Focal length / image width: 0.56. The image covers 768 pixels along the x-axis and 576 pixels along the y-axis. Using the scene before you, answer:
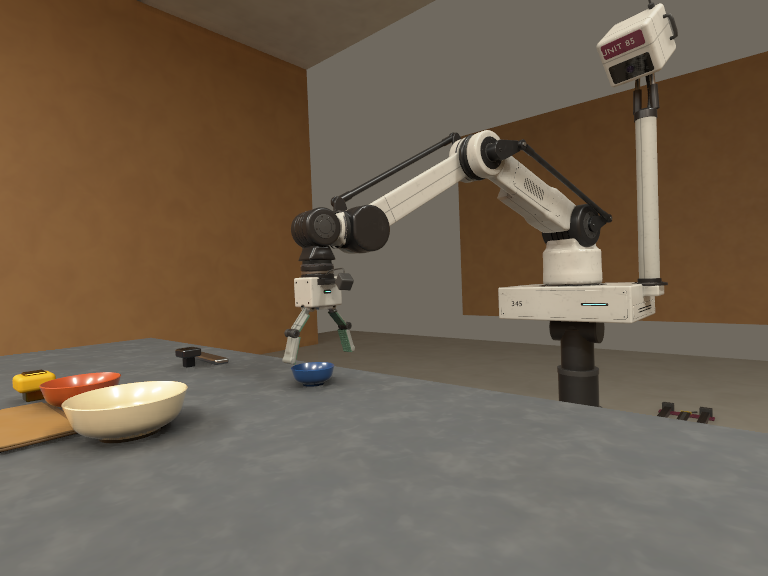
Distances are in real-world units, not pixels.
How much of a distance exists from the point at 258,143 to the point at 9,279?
3365mm

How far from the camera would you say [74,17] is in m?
4.645

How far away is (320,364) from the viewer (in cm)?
86.1

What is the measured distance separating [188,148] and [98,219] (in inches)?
55.31

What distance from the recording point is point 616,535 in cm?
32.2

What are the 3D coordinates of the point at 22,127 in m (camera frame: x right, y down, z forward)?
(-3.520, -1.563, 4.312)

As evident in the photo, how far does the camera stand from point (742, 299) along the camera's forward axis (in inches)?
292.78

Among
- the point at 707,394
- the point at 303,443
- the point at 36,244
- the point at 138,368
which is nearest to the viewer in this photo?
the point at 303,443

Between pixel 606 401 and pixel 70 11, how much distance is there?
6.359 m

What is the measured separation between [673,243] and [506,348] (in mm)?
4478

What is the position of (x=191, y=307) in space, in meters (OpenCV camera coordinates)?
(-2.406, 0.244, 5.534)

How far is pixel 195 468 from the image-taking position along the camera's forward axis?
468mm

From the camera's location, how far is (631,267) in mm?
8518

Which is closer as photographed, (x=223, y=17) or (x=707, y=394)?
(x=707, y=394)

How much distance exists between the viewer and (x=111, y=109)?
489.4cm

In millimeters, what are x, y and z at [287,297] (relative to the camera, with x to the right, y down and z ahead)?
(-1443, 142, 6621)

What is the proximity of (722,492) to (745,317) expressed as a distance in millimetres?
9111

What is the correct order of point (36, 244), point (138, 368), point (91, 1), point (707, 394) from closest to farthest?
1. point (138, 368)
2. point (707, 394)
3. point (36, 244)
4. point (91, 1)

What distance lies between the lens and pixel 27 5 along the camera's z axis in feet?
14.282

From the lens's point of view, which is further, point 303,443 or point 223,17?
point 223,17

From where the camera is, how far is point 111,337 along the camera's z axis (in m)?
4.865

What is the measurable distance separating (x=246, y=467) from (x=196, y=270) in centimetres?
559.8
